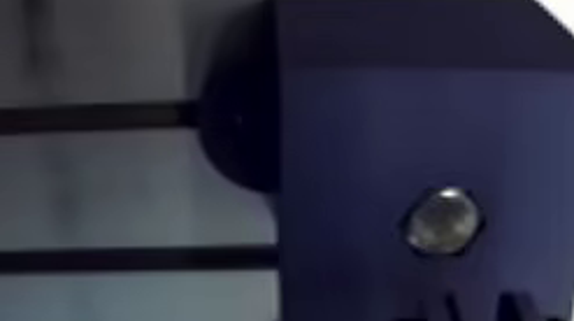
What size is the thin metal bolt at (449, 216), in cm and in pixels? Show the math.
Physical size ~ 1.7 cm
Edges: (417, 249), (470, 196)
Size in pixels = sqrt((470 - 417)**2 + (249 - 196)**2) = 75 px
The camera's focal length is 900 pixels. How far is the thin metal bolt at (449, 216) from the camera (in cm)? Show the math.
Distance = focal length * physical size / size in pixels = 900 * 1.7 / 75 = 20.4 cm
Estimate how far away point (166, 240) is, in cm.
28.3
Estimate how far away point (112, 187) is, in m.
0.272
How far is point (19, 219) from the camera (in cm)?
27.6
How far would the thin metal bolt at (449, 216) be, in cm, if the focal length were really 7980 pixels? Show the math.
Distance = focal length * physical size / size in pixels = 7980 * 1.7 / 75 = 180.9 cm
